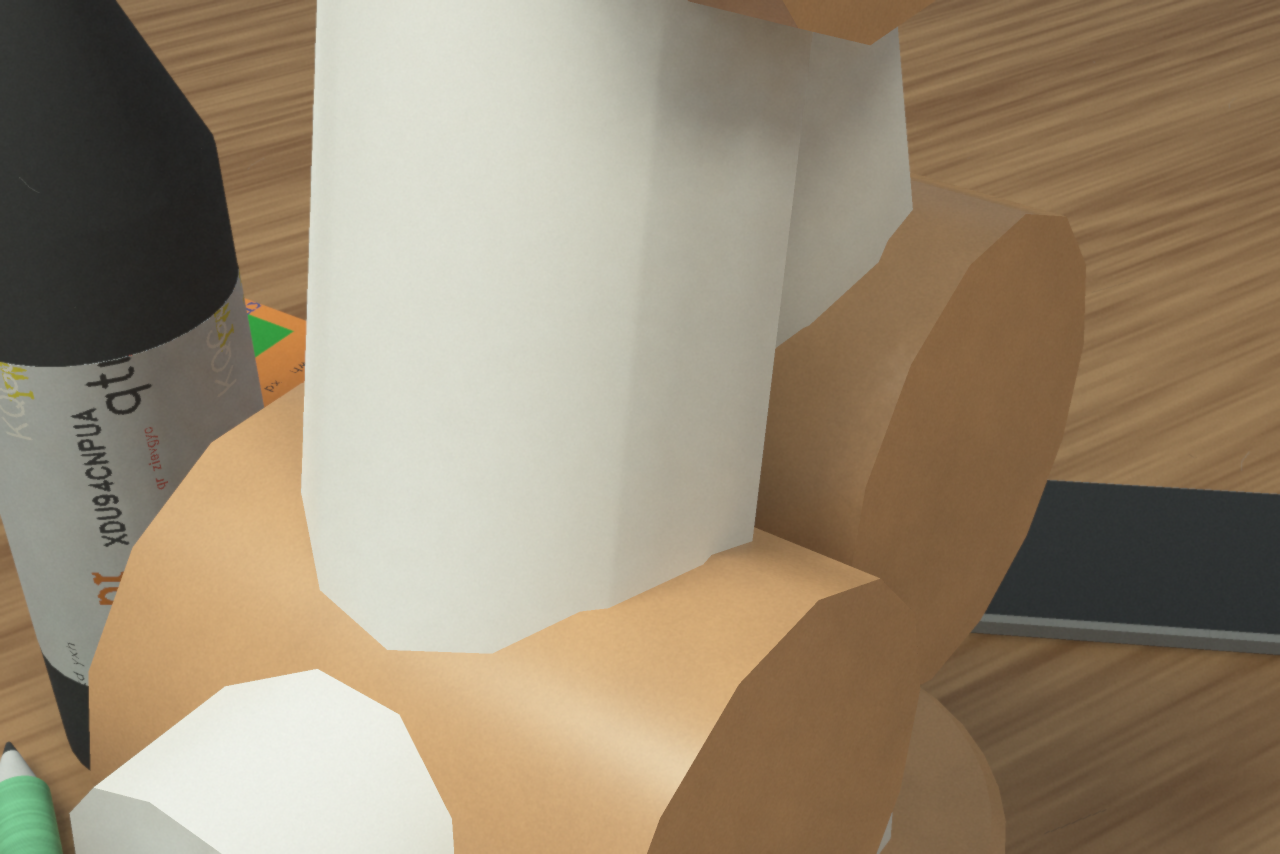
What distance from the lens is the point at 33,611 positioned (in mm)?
515

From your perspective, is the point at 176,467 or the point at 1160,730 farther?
the point at 1160,730

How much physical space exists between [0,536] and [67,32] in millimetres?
267

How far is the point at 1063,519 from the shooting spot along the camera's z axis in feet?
2.017

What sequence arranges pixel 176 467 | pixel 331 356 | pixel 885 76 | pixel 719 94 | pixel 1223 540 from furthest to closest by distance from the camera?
1. pixel 1223 540
2. pixel 176 467
3. pixel 885 76
4. pixel 331 356
5. pixel 719 94

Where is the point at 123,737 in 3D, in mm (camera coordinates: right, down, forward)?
(-92, 56, 326)

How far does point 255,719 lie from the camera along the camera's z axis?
294 millimetres

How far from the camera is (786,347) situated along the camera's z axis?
34.2cm

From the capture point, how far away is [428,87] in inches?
10.57

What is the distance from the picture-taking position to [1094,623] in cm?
57.3

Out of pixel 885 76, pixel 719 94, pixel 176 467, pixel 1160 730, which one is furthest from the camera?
pixel 1160 730

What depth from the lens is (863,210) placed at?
333mm

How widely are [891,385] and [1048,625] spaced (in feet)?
0.875

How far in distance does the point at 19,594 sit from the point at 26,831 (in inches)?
5.09

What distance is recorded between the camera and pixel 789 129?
290 millimetres

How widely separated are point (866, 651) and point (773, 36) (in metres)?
0.109

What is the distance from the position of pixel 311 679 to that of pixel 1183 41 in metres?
0.768

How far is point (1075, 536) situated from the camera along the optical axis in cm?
60.7

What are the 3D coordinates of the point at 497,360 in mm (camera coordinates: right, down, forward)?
(-22, -10, 278)

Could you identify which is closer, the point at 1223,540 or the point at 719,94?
the point at 719,94

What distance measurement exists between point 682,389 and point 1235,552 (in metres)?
0.367

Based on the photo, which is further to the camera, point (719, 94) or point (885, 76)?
point (885, 76)

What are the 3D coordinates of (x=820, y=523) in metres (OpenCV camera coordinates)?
(0.034, 0.018, 0.339)
